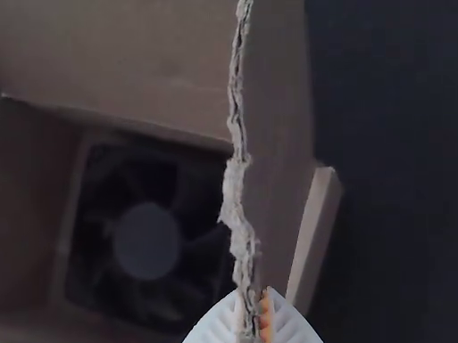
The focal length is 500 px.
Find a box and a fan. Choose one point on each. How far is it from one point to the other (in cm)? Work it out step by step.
Box: pixel (11, 224), depth: about 25.3 cm
Fan: pixel (145, 241), depth: about 26.4 cm
Gap across the image: about 8.2 cm
Depth gap = 26.4 - 25.3 = 1.1 cm
Total distance = sqrt(gap across the image^2 + depth gap^2) = sqrt(8.2^2 + 1.1^2) = 8.3 cm
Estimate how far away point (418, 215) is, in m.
0.25
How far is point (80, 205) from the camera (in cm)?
27.4
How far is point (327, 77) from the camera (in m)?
0.27
